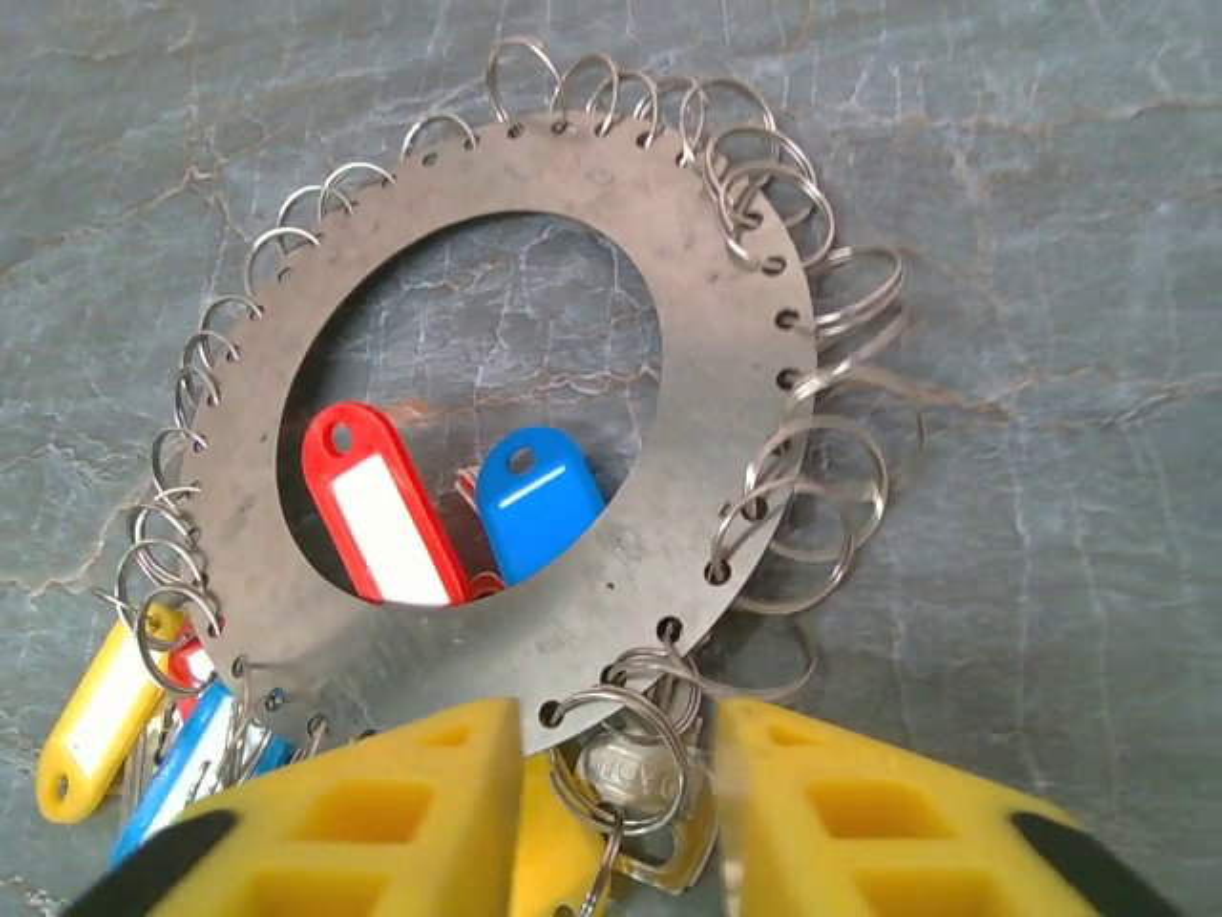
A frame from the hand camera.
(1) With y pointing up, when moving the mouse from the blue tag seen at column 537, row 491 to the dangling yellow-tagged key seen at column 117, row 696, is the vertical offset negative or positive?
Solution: negative
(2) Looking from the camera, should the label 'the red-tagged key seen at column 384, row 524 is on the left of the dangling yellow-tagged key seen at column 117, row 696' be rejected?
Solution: yes
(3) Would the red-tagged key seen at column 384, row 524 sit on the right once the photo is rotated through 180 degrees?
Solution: yes
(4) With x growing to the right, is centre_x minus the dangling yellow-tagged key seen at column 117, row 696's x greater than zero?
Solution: yes
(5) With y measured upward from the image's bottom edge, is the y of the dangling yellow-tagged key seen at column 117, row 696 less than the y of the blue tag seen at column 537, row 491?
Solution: yes
